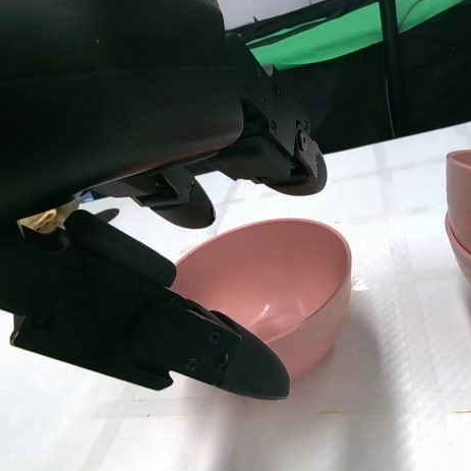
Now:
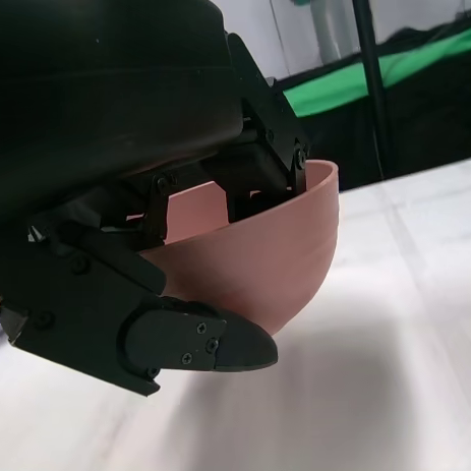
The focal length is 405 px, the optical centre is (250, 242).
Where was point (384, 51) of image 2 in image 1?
out of view
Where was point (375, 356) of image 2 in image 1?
[347, 309]
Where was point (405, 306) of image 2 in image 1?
[378, 268]
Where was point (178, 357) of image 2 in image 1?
on the gripper
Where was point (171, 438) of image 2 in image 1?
hidden
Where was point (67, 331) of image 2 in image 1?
on the gripper
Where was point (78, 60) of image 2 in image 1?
on the gripper
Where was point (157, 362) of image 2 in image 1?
on the gripper
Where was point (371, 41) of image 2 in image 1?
out of view
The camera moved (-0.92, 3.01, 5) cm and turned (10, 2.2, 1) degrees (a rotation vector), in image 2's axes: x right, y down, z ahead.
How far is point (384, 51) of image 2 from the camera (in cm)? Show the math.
Match in image 1: out of view, so can't triangulate
Depth by eye ≈ 77.1 cm
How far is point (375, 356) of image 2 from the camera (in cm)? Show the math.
Match in image 1: (347, 309)
Lens distortion: small
Corrected for the turn = (347, 309) rotated by (-10, -2.2, -1) degrees = (336, 382)
Disparity in x = 336 - 375 = -39 px
Pixels from centre = 336 - 250 = 86 px
Depth = (focal length · move right - pixels from centre · move ahead) / disparity = (405 · (-0.92) - 86 · 5) / (-39) = (-372.6 - 430) / (-39) = -802.6 / (-39) = 20.6 cm
